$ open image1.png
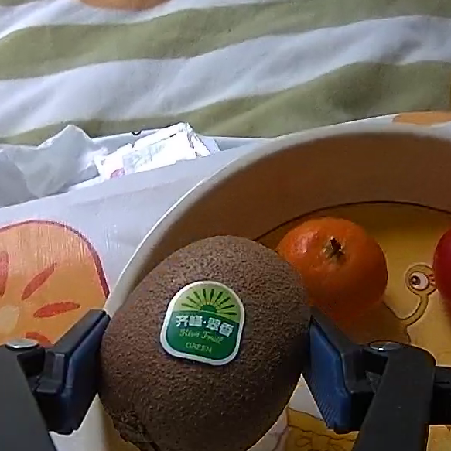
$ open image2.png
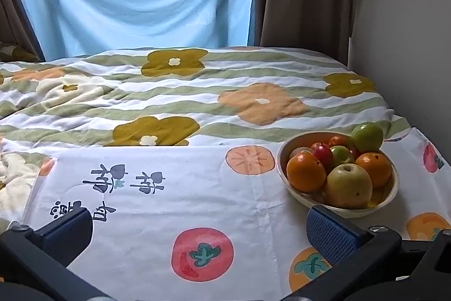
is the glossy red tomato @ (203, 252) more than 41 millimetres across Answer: Yes.
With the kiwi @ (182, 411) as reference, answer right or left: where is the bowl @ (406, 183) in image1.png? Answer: Right.
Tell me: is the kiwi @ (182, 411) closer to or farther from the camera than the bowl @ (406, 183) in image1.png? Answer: Closer.
